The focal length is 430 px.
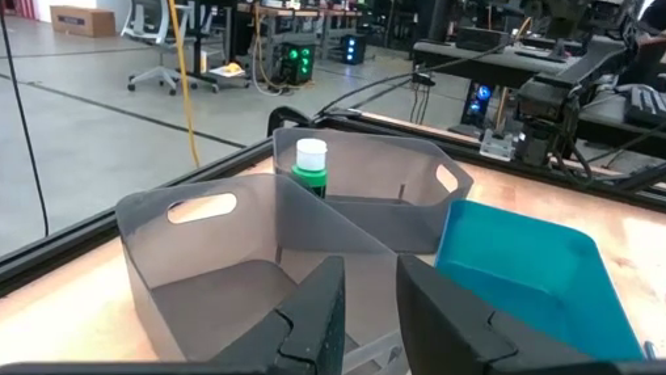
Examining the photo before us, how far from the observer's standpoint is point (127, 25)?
4117 mm

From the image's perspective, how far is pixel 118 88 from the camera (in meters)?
4.059

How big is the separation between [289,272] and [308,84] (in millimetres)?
5055

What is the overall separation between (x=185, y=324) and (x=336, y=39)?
572.9 cm

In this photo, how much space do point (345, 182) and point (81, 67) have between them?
5076mm

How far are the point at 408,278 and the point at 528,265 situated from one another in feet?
1.190

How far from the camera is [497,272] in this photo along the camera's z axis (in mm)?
417

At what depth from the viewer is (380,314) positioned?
0.919 ft

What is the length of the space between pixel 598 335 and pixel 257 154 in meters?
0.446

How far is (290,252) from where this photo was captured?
369 mm

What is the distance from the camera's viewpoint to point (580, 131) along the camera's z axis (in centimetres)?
96.1

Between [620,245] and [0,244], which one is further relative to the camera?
[0,244]

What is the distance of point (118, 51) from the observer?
5257mm

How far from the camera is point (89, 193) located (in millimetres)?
2163

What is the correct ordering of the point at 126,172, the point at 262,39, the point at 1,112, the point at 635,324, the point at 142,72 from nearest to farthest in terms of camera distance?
the point at 635,324
the point at 126,172
the point at 1,112
the point at 142,72
the point at 262,39

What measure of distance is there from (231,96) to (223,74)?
45.3cm

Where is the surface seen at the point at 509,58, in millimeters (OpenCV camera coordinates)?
(442, -324, 1072)

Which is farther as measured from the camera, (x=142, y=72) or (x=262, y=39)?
(x=262, y=39)

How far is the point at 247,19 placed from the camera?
4799mm

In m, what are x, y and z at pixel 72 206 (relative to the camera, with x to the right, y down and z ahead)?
(-1.253, 0.092, 2.015)

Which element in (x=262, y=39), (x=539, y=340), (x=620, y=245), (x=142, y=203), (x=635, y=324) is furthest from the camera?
(x=262, y=39)

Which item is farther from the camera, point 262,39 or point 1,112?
point 262,39

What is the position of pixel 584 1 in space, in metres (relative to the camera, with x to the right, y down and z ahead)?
(0.268, -0.198, 0.456)
